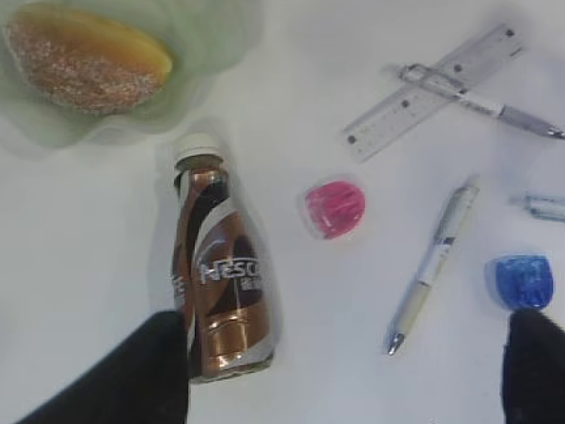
Measure longest side of the bottle @ (219, 287).
A: 10.9 in B: 18.4 in C: 6.5 in
Answer: C
How much distance separates the camera from the bottle @ (219, 287)?
A: 15.9 in B: 9.3 in
Answer: A
Can you estimate how wide the bottle @ (219, 287) actually is?
A: 3.6 in B: 2.0 in
Answer: B
